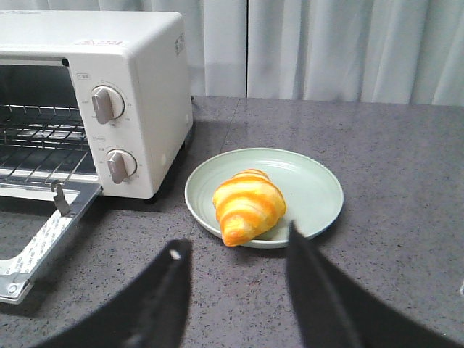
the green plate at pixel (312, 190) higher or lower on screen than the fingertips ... higher
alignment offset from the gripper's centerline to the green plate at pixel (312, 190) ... right: 103 mm / down: 125 mm
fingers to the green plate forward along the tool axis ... 334 mm
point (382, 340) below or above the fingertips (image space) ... below
